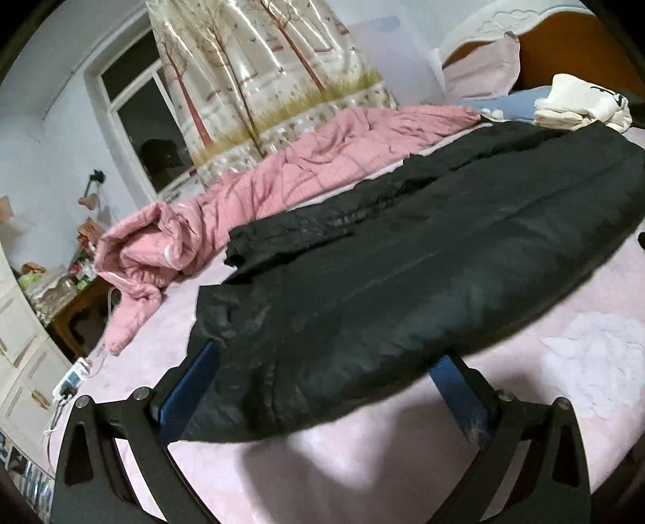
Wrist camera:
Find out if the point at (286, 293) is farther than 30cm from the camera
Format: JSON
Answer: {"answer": false}
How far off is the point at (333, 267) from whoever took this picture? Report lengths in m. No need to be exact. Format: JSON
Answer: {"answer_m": 0.16}
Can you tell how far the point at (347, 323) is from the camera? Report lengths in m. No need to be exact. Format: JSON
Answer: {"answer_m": 0.11}
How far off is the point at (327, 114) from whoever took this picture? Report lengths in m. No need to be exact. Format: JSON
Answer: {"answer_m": 1.15}
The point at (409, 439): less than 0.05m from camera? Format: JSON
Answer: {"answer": false}
